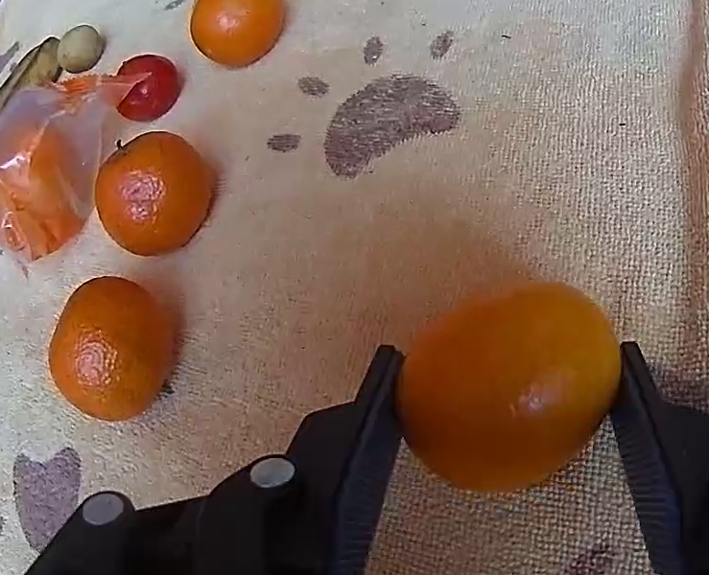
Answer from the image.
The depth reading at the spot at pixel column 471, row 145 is 16.7 centimetres.
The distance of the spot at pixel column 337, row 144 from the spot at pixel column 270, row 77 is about 5.5 centimetres.
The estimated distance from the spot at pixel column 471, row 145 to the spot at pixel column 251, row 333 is 8.3 centimetres.
